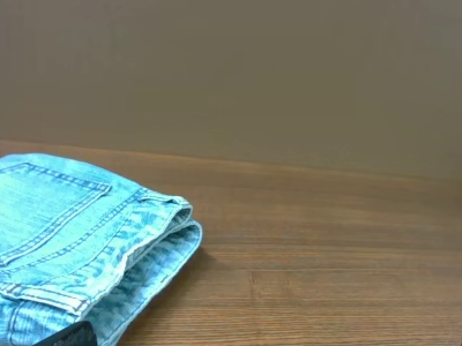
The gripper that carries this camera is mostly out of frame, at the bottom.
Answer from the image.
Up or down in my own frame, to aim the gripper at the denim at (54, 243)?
Down
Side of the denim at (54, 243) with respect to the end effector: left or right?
Left
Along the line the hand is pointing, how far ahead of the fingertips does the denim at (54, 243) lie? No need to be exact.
20 centimeters
